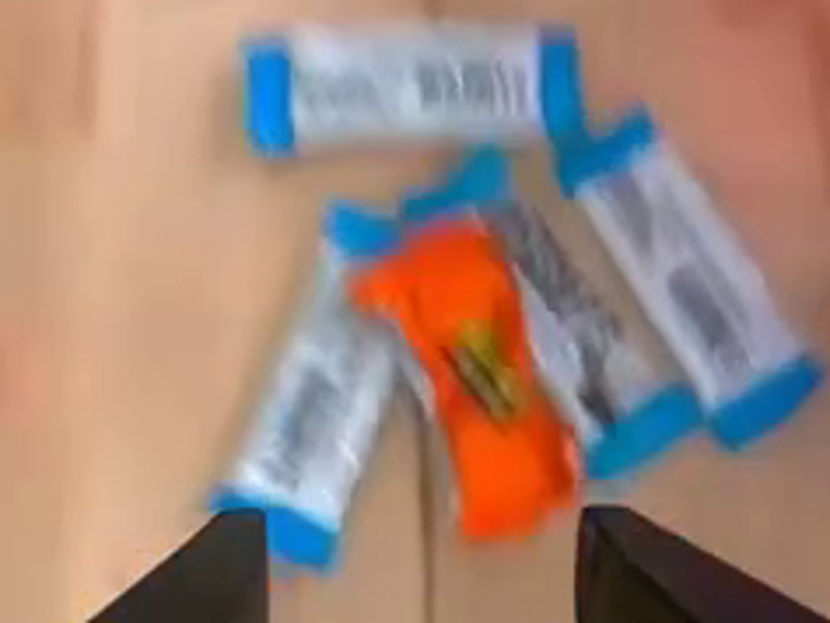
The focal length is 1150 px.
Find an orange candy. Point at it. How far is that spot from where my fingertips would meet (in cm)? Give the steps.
Where the fingertips would meet: pixel (453, 573), depth ≈ 10.9 cm
Orange candy: pixel (439, 288), depth ≈ 29.6 cm
Ahead = object depth - fingertip depth = 29.6 - 10.9 = 18.7 cm
Right of the fingertips ≈ 1.5 cm
Down from the fingertips ≈ -4.2 cm
Straight-line distance = sqrt(ahead^2 + right^2 + down^2) = sqrt(18.7^2 + 1.5^2 + (-4.2)^2) = 19.2 cm
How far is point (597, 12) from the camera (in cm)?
33.5
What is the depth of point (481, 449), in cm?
28.6
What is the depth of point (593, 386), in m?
0.299
